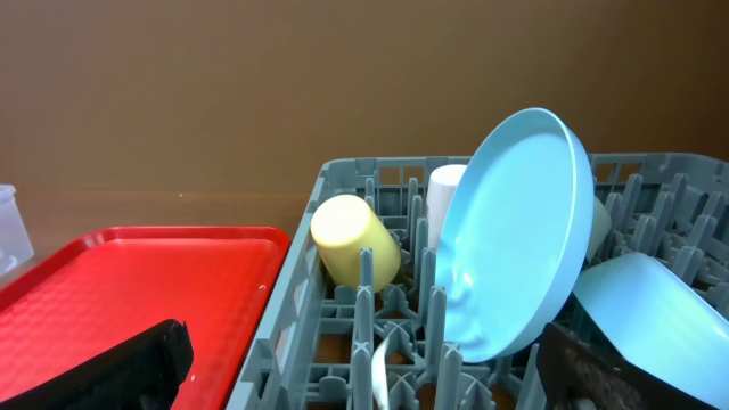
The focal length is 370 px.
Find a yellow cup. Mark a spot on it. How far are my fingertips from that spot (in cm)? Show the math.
Where the fingertips would meet: pixel (360, 339), depth ≈ 9.5 cm
Yellow cup: pixel (347, 228), depth ≈ 31.3 cm
Forward = object depth − fingertip depth = 31.3 − 9.5 = 21.8 cm
Right of the fingertips ≈ -1.1 cm
Down from the fingertips ≈ -1.4 cm
Total distance = √(forward² + right² + down²) = √(21.8² + (-1.1)² + (-1.4)²) = 21.9 cm
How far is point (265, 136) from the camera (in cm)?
61.8
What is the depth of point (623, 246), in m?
0.371
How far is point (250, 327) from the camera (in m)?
0.348
